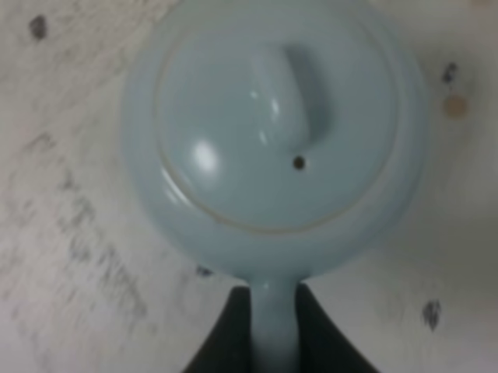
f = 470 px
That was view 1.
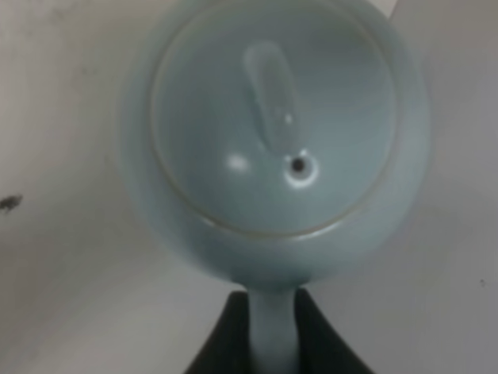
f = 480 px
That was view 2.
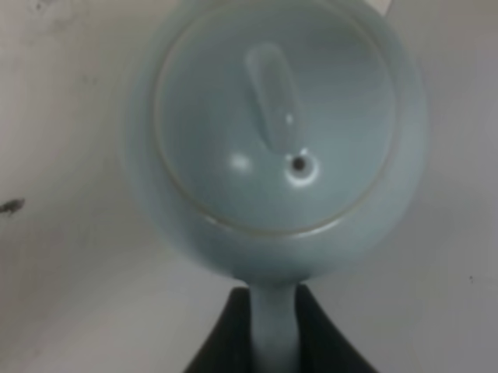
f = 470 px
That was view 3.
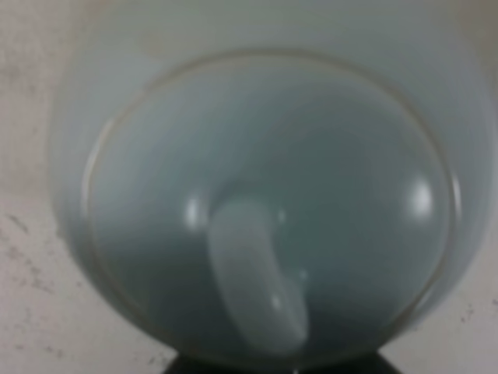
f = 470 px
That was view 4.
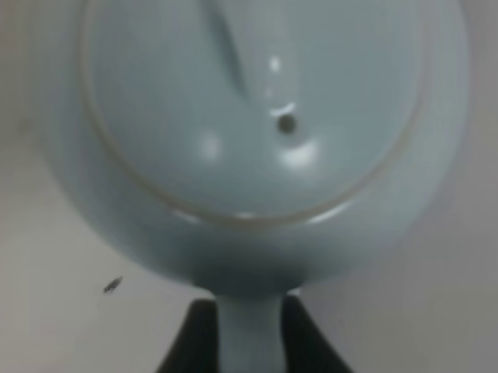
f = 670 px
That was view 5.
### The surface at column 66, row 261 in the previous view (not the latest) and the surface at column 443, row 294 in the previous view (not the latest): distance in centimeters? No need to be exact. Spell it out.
thirteen centimetres

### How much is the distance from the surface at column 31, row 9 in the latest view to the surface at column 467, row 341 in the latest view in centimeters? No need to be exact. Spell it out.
thirty-six centimetres

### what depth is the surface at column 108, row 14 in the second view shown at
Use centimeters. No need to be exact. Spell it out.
eighteen centimetres

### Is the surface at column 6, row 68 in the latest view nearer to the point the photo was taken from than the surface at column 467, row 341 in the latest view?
yep

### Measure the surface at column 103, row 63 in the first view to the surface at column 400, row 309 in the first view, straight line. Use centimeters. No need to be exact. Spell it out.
eighteen centimetres

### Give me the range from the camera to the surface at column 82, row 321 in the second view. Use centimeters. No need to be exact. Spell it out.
twenty-five centimetres

